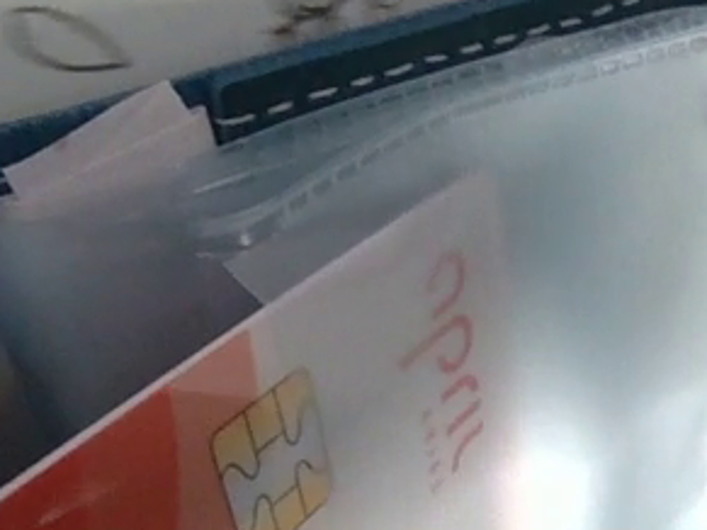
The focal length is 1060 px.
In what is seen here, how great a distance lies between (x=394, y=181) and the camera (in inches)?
3.11

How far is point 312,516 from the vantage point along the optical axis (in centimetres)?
7.7

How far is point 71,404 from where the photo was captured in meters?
0.076

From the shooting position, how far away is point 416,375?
8.1 cm

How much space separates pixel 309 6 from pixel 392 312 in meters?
0.022

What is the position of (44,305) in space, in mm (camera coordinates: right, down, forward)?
(-19, 3, 74)

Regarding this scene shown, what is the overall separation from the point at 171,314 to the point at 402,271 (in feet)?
0.053

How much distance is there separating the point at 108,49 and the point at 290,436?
1.09 inches

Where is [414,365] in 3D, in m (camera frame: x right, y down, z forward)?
(0.005, 0.008, 0.081)

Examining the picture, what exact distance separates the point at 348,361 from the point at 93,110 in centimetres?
2.3

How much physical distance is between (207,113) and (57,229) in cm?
1.3

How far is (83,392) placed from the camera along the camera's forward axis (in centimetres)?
7.6

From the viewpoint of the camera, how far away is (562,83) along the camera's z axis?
8.5cm

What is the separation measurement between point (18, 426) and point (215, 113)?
0.081ft

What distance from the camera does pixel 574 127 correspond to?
3.41 inches

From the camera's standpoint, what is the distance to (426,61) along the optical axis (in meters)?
0.083

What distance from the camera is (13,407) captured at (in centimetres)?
7.5

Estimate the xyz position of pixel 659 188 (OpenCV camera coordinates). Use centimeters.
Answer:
(2.8, -0.7, 9.3)
